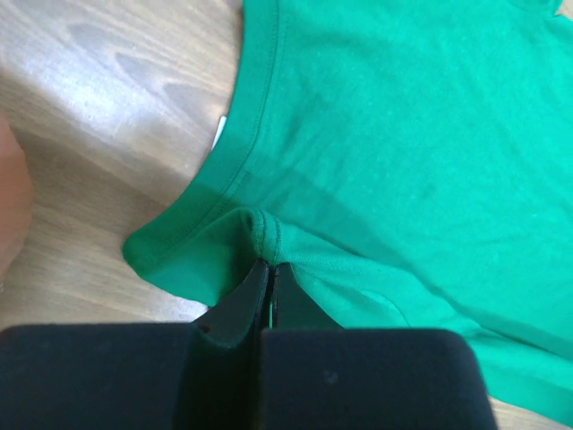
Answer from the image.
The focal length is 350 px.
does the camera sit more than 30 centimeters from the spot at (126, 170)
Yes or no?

no

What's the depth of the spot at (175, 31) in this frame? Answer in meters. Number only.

0.195

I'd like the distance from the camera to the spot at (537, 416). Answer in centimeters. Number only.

43.5

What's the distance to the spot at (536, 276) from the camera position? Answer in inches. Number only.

14.7

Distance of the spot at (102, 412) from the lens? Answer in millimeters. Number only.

29

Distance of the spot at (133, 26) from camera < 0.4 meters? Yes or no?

yes

